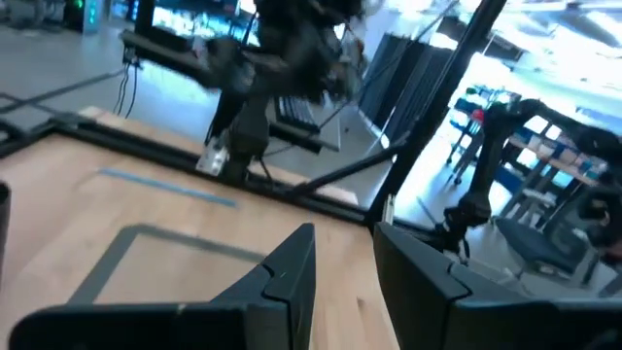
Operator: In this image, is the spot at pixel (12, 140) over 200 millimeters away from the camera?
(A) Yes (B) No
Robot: (A) Yes
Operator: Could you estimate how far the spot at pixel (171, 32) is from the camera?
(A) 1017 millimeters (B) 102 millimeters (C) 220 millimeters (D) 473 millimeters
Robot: (A) 1017 millimeters
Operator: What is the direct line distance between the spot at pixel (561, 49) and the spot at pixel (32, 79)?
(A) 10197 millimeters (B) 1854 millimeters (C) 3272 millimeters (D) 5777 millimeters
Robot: (D) 5777 millimeters
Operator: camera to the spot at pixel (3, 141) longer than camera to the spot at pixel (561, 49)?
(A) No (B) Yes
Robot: (A) No
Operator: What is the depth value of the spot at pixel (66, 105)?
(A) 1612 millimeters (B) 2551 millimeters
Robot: (B) 2551 millimeters
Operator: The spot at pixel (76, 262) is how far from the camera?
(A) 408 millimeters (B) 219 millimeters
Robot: (A) 408 millimeters
